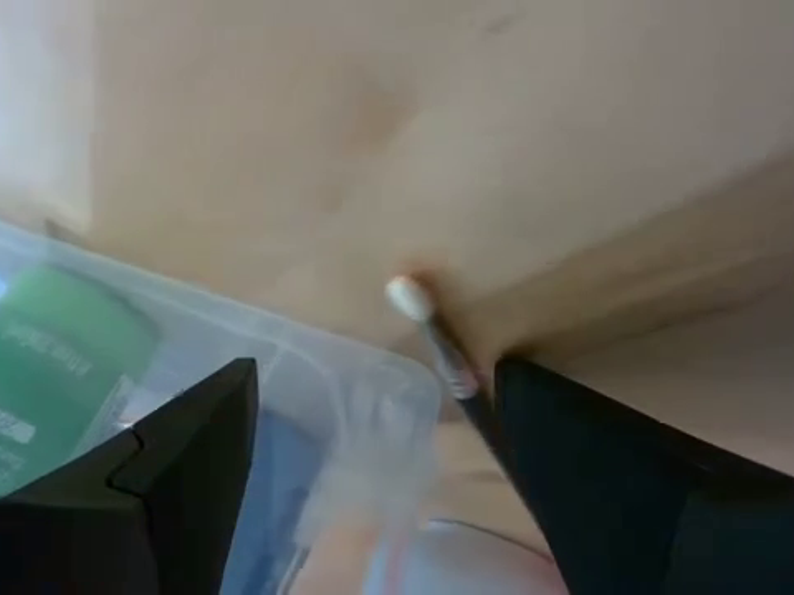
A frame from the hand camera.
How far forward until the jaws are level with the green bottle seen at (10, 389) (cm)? 2.5 cm
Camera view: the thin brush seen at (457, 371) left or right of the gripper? right
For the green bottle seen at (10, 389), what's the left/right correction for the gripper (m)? left 0.095 m
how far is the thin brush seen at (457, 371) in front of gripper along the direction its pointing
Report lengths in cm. 0.6 cm
